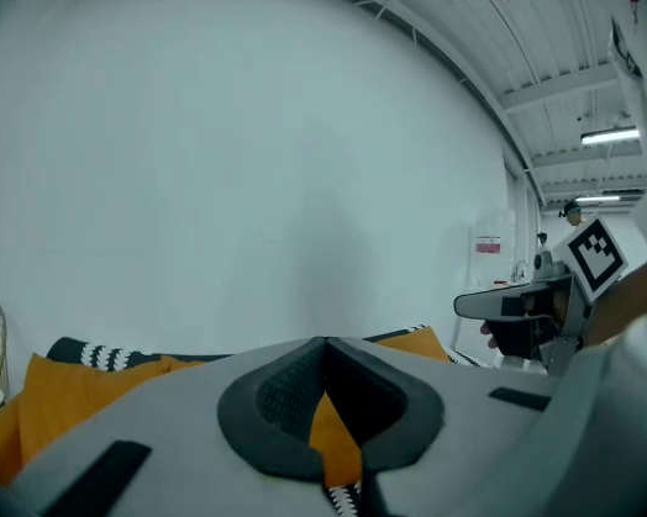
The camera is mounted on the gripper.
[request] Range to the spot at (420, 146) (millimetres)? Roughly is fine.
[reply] about 832 mm
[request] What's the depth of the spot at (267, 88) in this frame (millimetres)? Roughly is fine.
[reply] about 507 mm
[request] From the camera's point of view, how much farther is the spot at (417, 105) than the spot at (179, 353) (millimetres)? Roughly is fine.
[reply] about 358 mm
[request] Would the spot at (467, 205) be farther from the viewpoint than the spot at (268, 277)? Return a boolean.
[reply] true
